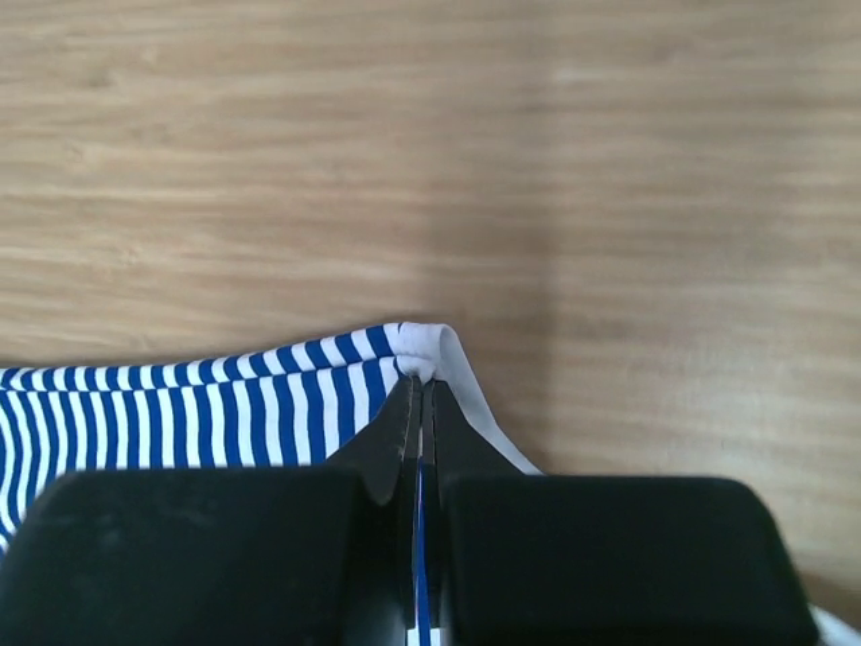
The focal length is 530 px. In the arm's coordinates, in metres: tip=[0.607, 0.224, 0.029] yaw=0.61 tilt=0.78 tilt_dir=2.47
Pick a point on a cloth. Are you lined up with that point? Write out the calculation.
Cloth: at (288, 404)
Spot straight below the gripper: (426, 383)
Error right in the picture ≈ -0.043 m
Error up in the picture ≈ -0.009 m
Picture right, in the arm's axes = (cos(yaw), sin(yaw)) = (cos(0.61), sin(0.61)) = (0.820, 0.573)
Picture up, in the arm's axes = (-sin(yaw), cos(yaw)) = (-0.573, 0.820)
Move = error right · picture right + error up · picture up = -0.043 · (0.820, 0.573) + (-0.009) · (-0.573, 0.820) = (-0.030, -0.032) m
New position = tip + move = (0.607, 0.224) + (-0.030, -0.032) = (0.577, 0.192) m
Distance to move = √((-0.030)² + (-0.032)²) = 0.044 m
Lined up (within 0.02 m)? 0.044 ≥ 0.02, so no
